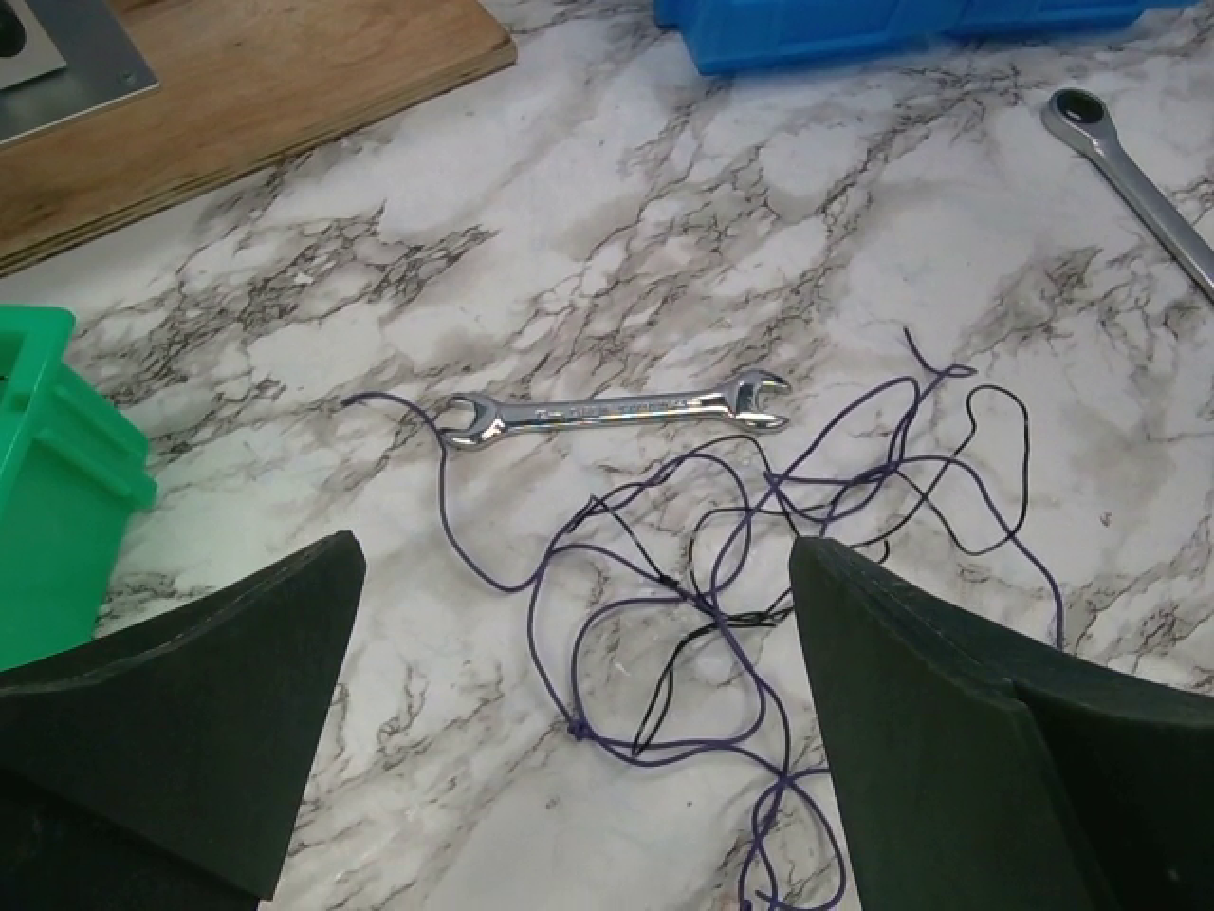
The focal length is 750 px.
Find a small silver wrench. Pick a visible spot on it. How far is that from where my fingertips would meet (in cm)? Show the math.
Where the fingertips would meet: pixel (580, 558), depth ≈ 14.9 cm
Small silver wrench: pixel (731, 403), depth ≈ 32.1 cm
Ahead = object depth − fingertip depth = 32.1 − 14.9 = 17.2 cm
Right of the fingertips ≈ 5.8 cm
Down from the fingertips ≈ -4.5 cm
Total distance = √(ahead² + right² + down²) = √(17.2² + 5.8² + (-4.5)²) = 18.7 cm
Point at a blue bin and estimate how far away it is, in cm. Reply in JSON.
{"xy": [731, 37], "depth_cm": 37.4}
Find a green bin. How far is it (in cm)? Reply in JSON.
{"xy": [73, 479], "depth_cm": 24.3}
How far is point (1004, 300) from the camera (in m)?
0.36
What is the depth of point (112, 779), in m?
0.08
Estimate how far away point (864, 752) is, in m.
0.12
